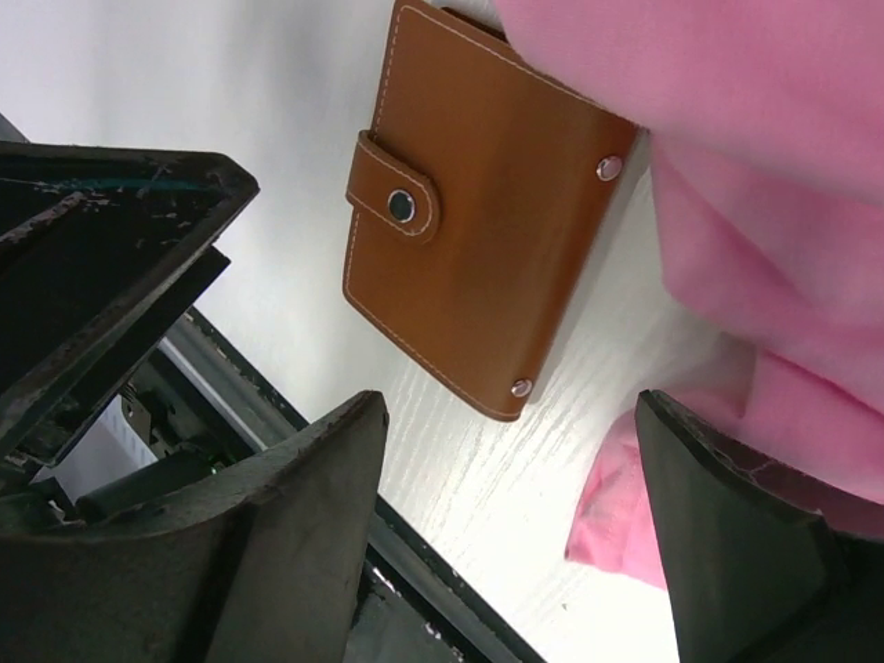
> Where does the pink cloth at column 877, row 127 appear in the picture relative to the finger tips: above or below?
above
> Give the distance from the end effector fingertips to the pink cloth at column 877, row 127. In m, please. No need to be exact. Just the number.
0.10
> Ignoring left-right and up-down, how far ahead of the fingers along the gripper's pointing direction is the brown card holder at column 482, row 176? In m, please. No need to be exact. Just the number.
0.05
